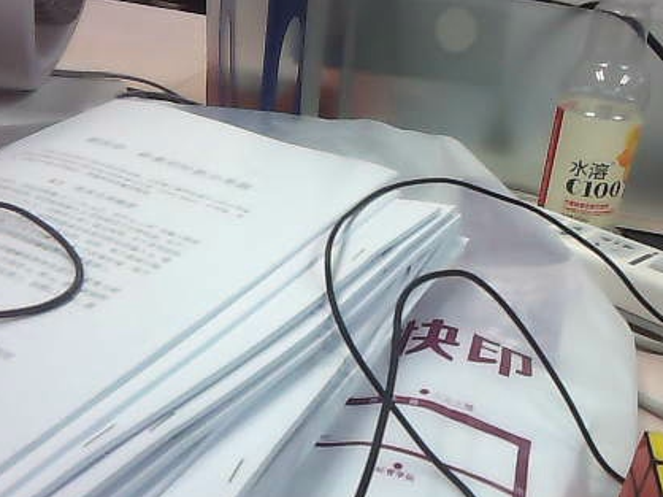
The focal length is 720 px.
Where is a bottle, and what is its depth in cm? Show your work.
Pixel: (598, 111)
Edges: (569, 84), (644, 103)
Span in the image = √((644 - 569)² + (103 - 84)²) = 77 px
Physical span ≈ 5.6 cm
Distance = focal length × physical span / span in the image = 720 × 5.6 / 77 = 52.4 cm
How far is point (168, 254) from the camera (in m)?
0.311
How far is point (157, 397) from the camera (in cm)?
23.3
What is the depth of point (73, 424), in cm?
21.6
